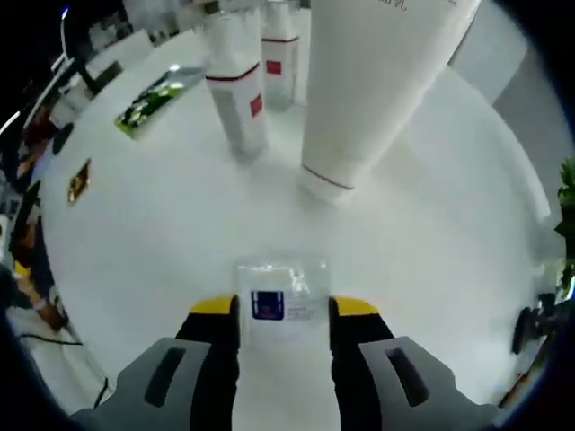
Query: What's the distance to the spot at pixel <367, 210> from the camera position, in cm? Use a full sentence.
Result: Measured from the camera, the spot at pixel <367, 210> is 14.6 centimeters away.
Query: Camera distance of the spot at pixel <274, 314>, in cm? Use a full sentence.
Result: The z-distance from the camera to the spot at pixel <274, 314> is 11.8 centimeters.
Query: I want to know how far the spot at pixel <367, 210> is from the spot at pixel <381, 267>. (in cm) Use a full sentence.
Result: Going straight from the spot at pixel <367, 210> to the spot at pixel <381, 267> covers 4.7 centimeters.
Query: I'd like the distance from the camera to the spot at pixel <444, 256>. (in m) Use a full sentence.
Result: In camera coordinates, the spot at pixel <444, 256> has a depth of 0.133 meters.
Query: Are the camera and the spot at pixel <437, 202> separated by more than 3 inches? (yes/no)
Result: Yes.
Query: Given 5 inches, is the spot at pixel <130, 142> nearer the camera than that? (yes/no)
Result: No.
